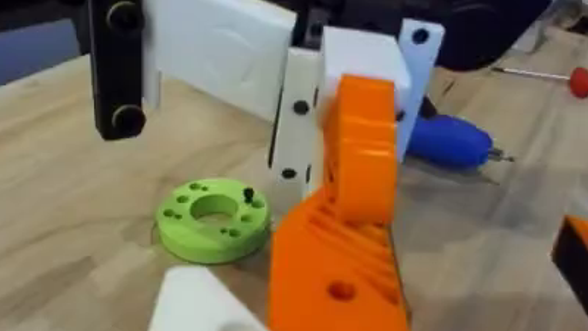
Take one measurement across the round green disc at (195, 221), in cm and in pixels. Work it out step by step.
True span ≈ 8.8 cm
Opposite edges: (155, 221), (269, 221)
Span in pixels = 269 − 155 = 114 px
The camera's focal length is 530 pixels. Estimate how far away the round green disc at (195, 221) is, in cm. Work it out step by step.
Depth = focal length × true span / span in pixels = 530 × 8.8 / 114 = 40.9 cm
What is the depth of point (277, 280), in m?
0.15
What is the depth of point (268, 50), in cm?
26.9
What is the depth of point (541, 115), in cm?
62.9
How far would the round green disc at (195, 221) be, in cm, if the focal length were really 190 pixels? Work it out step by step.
Depth = focal length × true span / span in pixels = 190 × 8.8 / 114 = 14.7 cm
